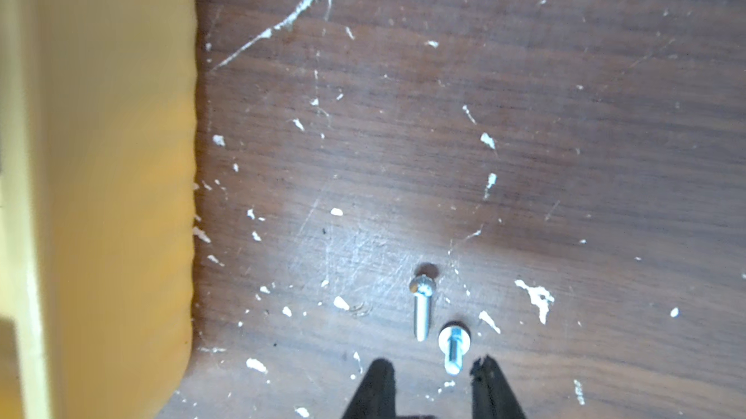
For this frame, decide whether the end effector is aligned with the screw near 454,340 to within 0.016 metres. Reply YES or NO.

NO

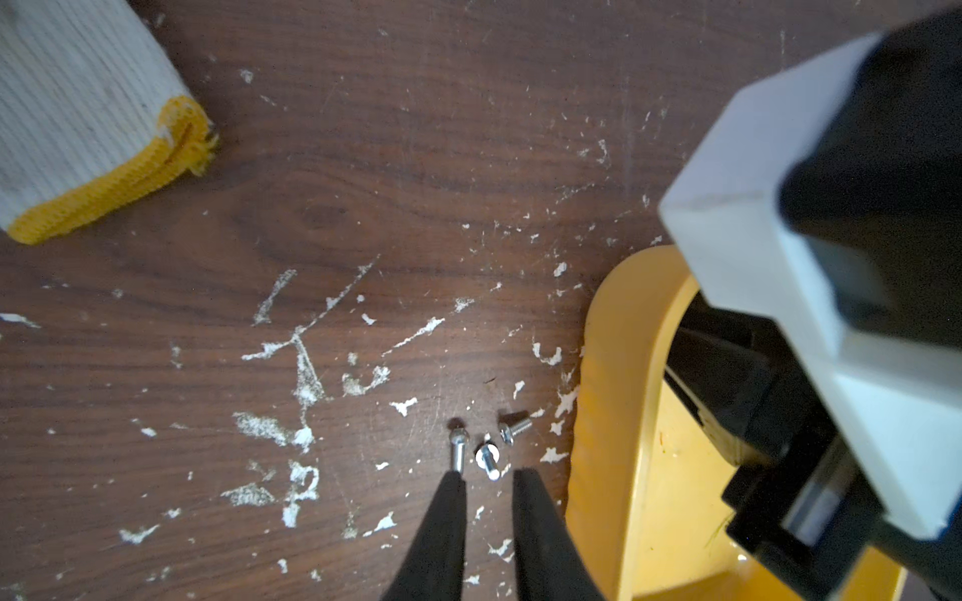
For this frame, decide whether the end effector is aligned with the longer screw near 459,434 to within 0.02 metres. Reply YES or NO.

NO

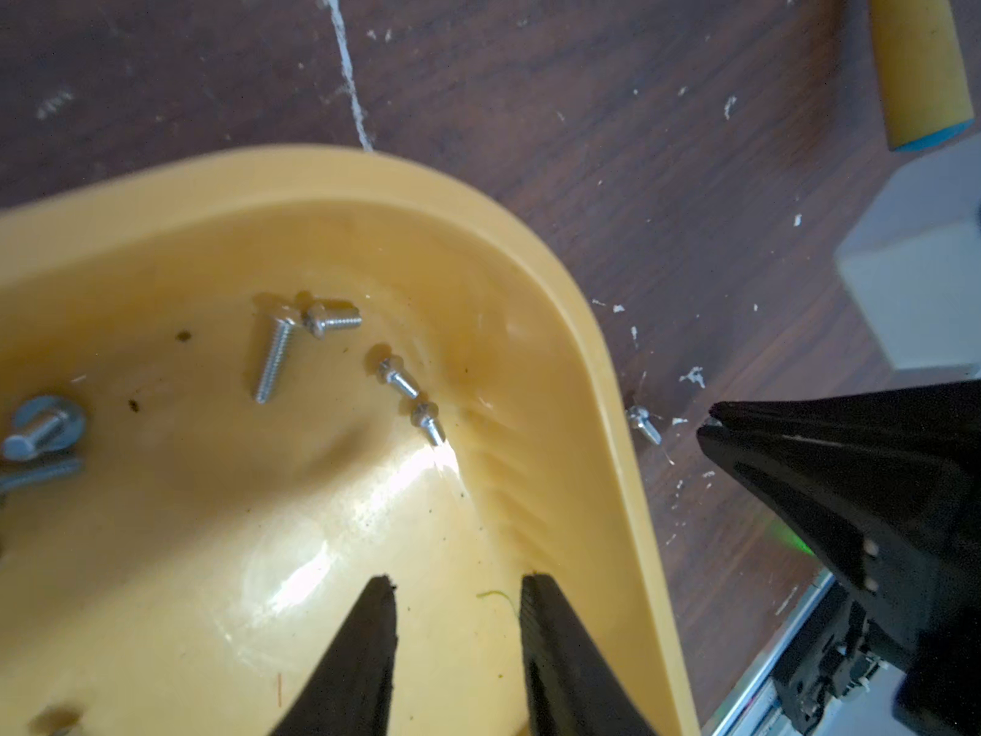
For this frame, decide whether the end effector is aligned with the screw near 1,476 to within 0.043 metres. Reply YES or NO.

NO

